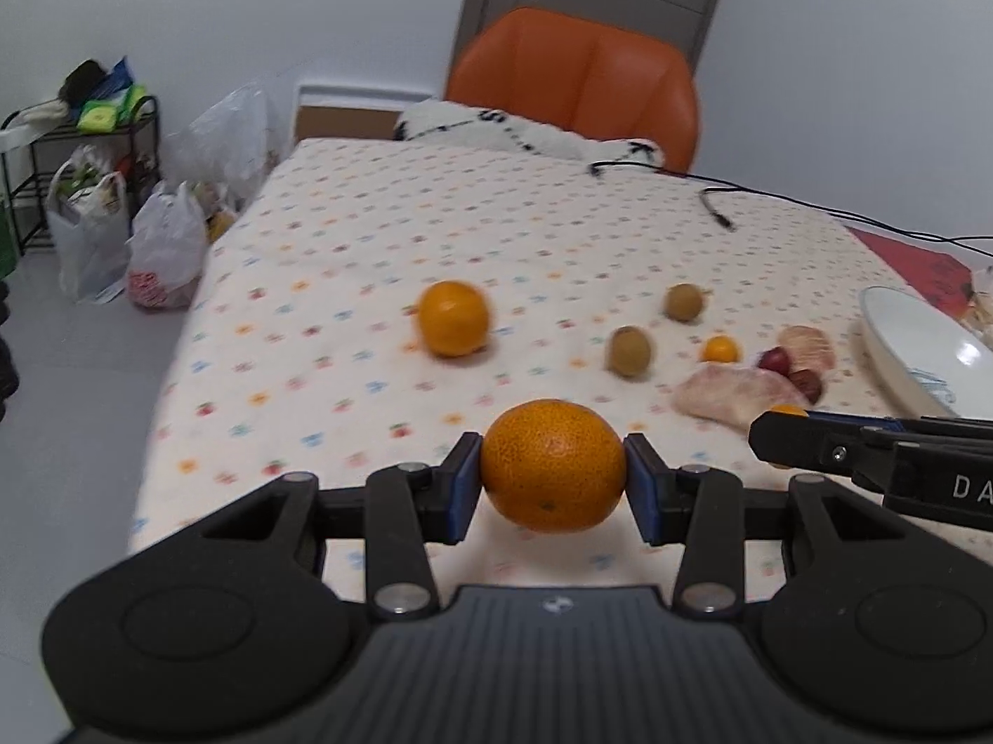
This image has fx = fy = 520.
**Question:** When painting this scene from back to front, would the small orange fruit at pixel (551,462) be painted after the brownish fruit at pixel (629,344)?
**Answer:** yes

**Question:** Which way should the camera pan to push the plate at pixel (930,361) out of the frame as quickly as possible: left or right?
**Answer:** left

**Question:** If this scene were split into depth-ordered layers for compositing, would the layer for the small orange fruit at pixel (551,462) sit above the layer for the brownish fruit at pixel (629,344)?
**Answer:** yes

